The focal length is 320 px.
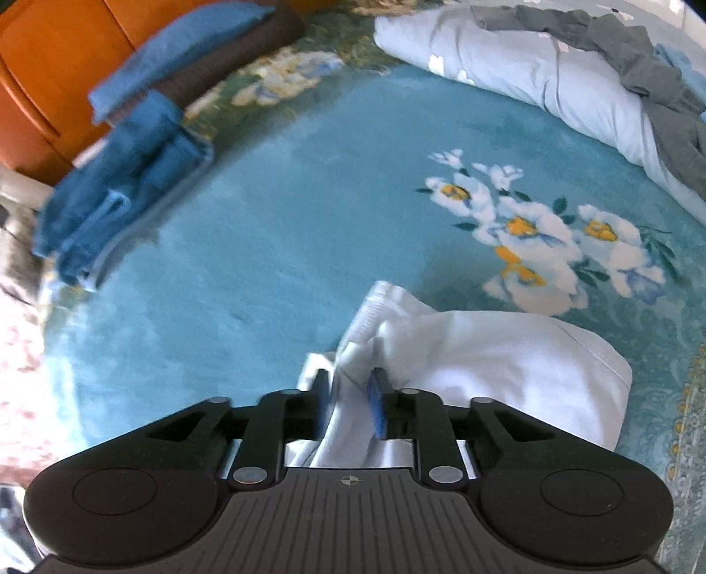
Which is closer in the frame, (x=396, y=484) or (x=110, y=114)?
(x=396, y=484)

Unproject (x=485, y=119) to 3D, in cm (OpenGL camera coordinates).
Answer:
(15.2, 20.3, -30.5)

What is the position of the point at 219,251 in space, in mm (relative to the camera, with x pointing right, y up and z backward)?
(-123, 48, -298)

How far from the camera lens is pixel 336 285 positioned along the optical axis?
0.823 ft

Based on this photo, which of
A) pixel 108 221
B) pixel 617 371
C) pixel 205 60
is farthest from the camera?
pixel 205 60

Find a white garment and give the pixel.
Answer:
(508,353)

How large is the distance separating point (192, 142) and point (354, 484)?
405 millimetres

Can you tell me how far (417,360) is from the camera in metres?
0.14

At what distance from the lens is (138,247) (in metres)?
0.34

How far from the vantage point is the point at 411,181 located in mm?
286

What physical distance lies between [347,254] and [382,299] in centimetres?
10.3

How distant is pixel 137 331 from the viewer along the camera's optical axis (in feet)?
0.91

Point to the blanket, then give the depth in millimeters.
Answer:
[274,230], 294 millimeters

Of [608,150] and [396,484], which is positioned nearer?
[396,484]

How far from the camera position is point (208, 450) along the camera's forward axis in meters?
0.06

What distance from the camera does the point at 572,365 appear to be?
0.12 m

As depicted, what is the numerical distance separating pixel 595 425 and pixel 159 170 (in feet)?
1.48

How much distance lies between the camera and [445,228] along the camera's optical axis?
0.25m

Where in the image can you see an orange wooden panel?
(49, 71)

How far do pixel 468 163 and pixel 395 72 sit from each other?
233 millimetres
